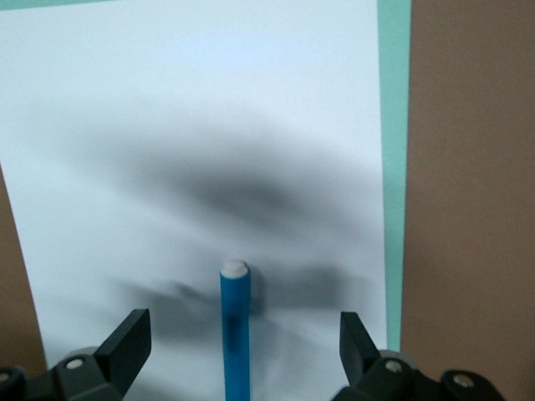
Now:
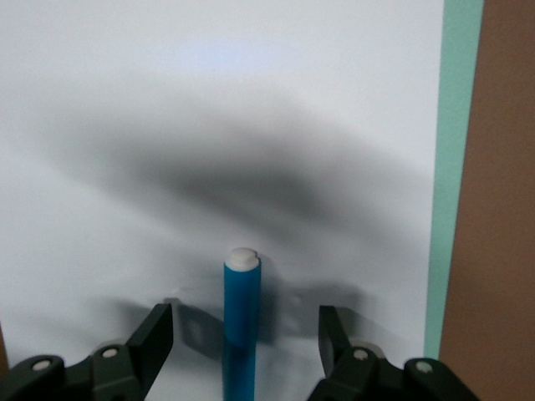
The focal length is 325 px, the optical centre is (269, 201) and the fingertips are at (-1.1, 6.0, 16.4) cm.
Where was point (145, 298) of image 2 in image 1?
[153, 282]
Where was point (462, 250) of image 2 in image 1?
[412, 233]
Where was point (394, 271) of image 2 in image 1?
[358, 254]
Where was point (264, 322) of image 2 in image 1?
[254, 300]
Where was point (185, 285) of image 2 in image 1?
[187, 270]
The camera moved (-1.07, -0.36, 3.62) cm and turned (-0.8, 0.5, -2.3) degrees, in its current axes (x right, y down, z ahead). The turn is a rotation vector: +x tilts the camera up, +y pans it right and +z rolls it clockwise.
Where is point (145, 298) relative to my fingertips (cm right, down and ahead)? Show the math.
Match in image 1: (153, 282)
Lens distortion: small
Corrected for the turn = (153, 282) rotated by (0.8, -0.5, 2.3) degrees = (147, 273)
Shift in y = 273 - 298 = -25 px
Pixels from centre = 273 - 201 = 72 px
Depth = (focal length * move down - pixels from centre * move ahead) / shift = (325 * (-0.36) - 72 * 3.62) / (-25) = (-117 - 260.64) / (-25) = -377.64 / (-25) = 15.1 cm
Right of the camera = (x - centre x) * depth / focal length = (145 - 269) * 15.1 / 325 = -5.8 cm
Down from the camera = (y - centre y) * depth / focal length = (298 - 201) * 15.1 / 325 = 4.5 cm
From the fingertips = (right, down, depth) - fingertips = (-5.8, 4.5, 15.1) - (-1.1, 6.0, 16.4) = (-4.7, -1.5, -1.3) cm
Between the fingers? maybe
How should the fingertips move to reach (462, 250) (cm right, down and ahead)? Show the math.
Match in image 1: (412, 233)
Lens distortion: small
Corrected for the turn = (412, 233) rotated by (0.8, -0.5, 2.3) degrees = (407, 234)
Shift in x = 407 - 462 = -55 px
Pixels from centre = 407 - 269 = 138 px
Depth = (focal length * move right - pixels from centre * move ahead) / shift = (325 * (-1.07) - 138 * 3.62) / (-55) = (-347.75 - 499.56) / (-55) = -847.31 / (-55) = 15.4 cm
Right of the camera ~ 9.3 cm
Down from the camera ~ 2.3 cm
From the fingertips = (right, down, depth) - fingertips = (9.3, 2.3, 15.4) - (-1.1, 6.0, 16.4) = (10.4, -3.7, -1.0) cm
Between the fingers? no
